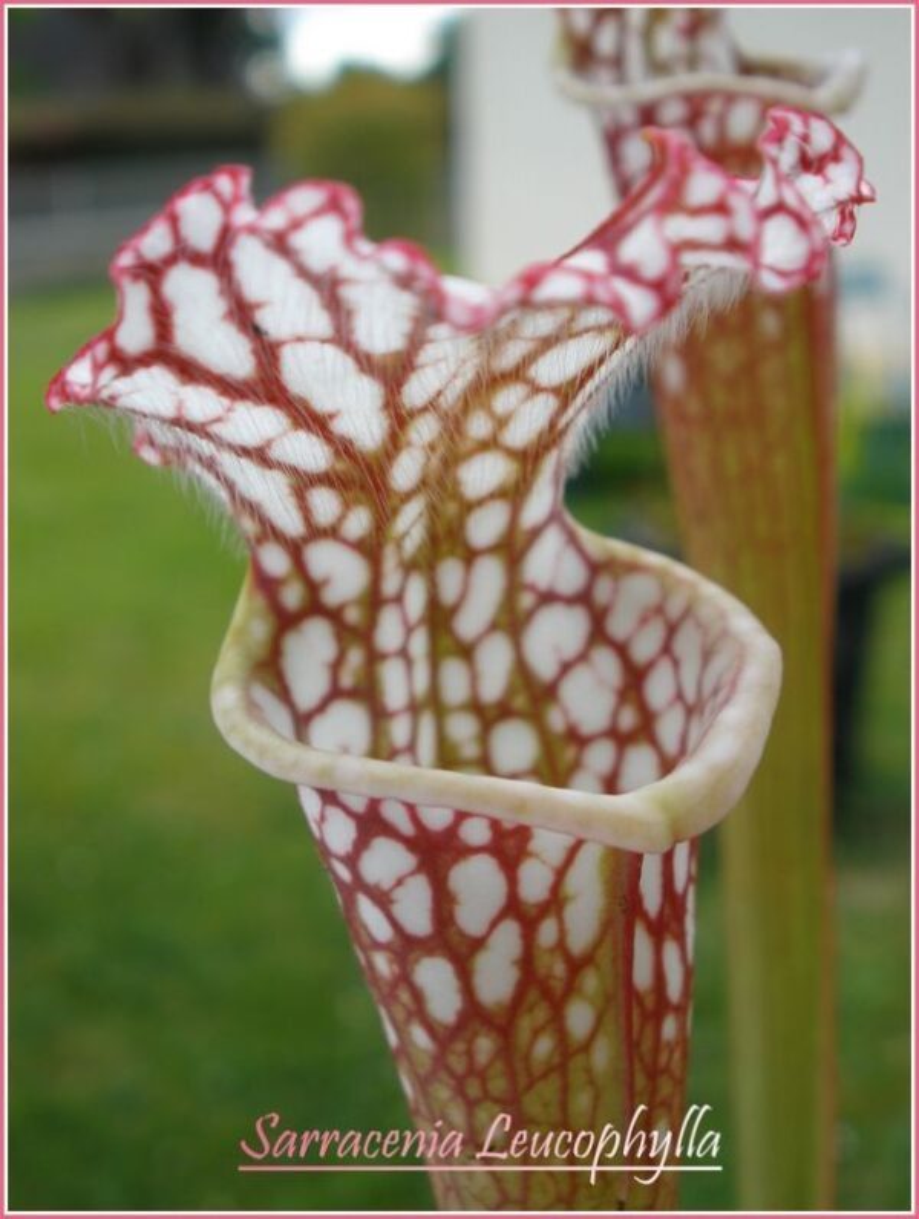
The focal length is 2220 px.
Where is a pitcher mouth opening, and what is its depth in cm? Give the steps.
Position in the image: (529, 795)
Edge pixels: (221, 731), (772, 712)
Size in pixels = sqrt((772 - 221)^2 + (731 - 712)^2) = 551 px
True size ≈ 4.8 cm
Distance from the camera = focal length * true size / size in pixels = 2220 * 4.8 / 551 = 19.3 cm
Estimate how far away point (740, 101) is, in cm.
21.7
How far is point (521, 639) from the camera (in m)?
0.206
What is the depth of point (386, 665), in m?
0.204
